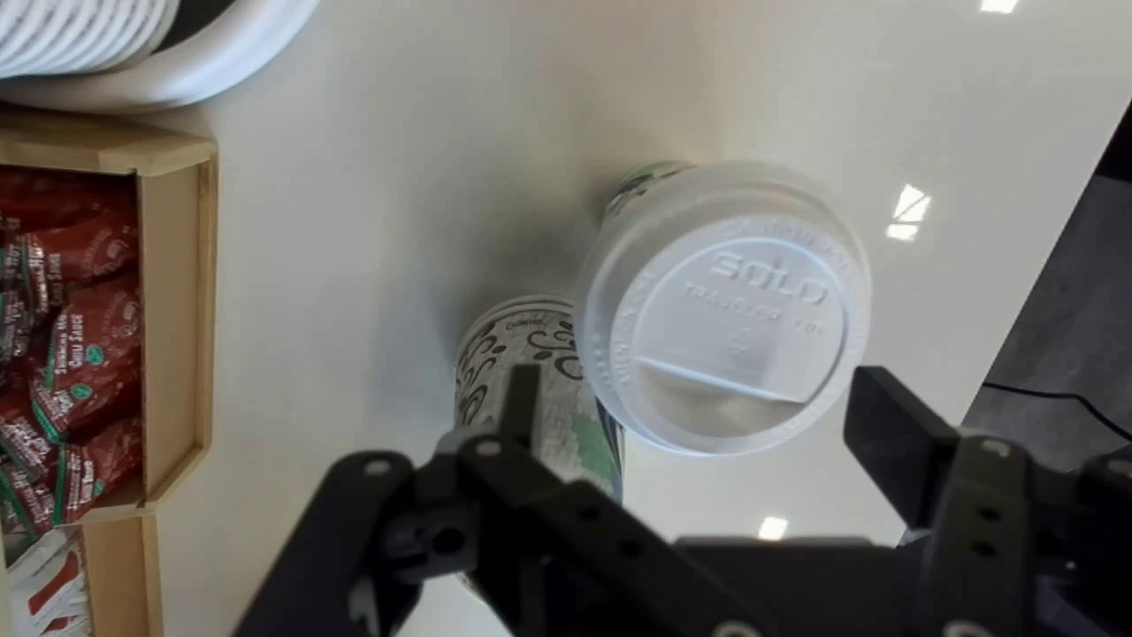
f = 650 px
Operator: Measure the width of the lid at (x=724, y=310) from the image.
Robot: about 3.3 inches
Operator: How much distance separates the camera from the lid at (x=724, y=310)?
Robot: about 7.1 inches
